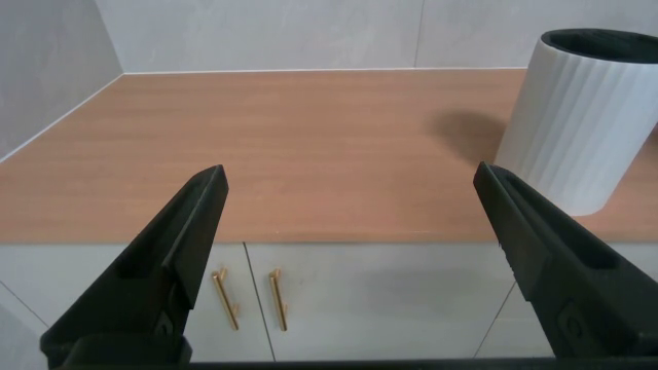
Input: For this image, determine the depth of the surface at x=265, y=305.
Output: 56 cm
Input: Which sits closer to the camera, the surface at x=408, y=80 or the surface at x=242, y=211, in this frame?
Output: the surface at x=242, y=211
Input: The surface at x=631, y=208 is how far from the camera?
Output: 45 cm
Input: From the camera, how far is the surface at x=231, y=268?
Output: 49 cm
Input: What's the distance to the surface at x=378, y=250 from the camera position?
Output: 45 cm
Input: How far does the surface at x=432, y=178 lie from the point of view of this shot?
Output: 50 cm
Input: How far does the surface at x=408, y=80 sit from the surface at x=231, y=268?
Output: 62 cm
